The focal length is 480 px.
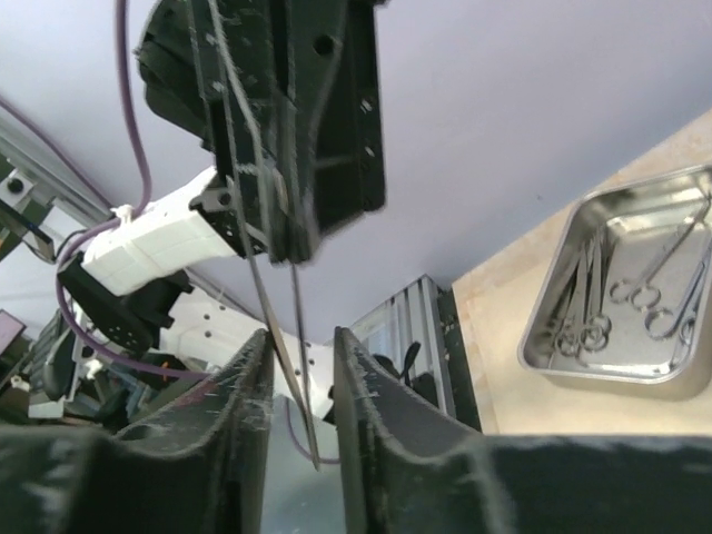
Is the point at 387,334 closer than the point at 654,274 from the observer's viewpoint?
No

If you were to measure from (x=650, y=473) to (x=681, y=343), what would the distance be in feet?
1.603

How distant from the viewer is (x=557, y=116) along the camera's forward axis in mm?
666

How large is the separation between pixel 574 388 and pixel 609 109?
0.387 metres

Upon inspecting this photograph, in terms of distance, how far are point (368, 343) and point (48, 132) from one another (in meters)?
0.601

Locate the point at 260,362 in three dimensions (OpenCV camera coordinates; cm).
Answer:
(-2.2, 2.2, 11.1)

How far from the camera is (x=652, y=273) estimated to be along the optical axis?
0.507 metres

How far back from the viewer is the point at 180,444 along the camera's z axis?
0.063 metres

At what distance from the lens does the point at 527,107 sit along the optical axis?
0.659 metres

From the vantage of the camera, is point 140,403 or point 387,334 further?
point 140,403

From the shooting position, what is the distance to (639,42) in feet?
2.006

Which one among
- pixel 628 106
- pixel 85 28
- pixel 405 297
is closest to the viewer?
pixel 85 28

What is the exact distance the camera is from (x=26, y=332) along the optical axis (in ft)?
10.560

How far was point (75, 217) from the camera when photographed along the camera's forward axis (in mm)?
742

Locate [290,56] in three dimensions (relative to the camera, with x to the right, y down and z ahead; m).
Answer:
(-0.023, -0.074, 0.166)

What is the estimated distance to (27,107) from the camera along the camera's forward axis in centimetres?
66.8

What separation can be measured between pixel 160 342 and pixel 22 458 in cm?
49.5

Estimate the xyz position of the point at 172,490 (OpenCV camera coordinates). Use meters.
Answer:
(-0.018, 0.022, 0.045)

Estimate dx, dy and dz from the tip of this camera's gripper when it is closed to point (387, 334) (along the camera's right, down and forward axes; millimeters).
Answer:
(66, 88, 640)

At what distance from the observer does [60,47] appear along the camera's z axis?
61.8 centimetres

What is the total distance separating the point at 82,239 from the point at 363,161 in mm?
357

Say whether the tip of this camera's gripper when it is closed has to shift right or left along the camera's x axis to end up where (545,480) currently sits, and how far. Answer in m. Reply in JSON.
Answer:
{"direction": "right", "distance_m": 0.029}

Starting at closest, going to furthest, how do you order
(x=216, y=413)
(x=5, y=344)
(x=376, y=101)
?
(x=216, y=413) → (x=376, y=101) → (x=5, y=344)

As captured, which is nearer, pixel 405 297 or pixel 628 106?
pixel 628 106

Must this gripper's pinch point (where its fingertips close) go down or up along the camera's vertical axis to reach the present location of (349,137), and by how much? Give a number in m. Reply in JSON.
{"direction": "up", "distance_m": 0.074}

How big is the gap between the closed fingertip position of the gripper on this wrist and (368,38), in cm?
12.8

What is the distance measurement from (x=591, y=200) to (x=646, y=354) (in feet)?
0.672
